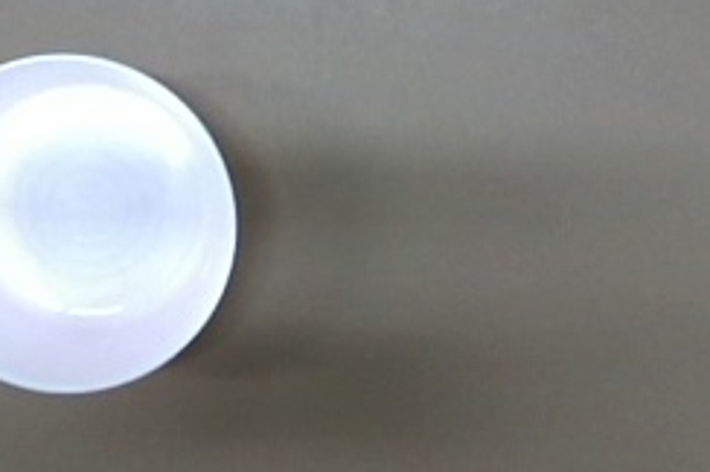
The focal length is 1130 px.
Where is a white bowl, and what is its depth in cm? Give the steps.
Position in the image: (62, 211)
Edges: (65, 56), (65, 391)
Apparent size = 391 − 56 = 335 px
Actual size ≈ 12.1 cm
Distance = focal length × actual size ÷ apparent size = 1130 × 12.1 ÷ 335 = 40.8 cm
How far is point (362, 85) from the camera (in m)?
0.437
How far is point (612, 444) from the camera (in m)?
0.450
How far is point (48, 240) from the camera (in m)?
0.439
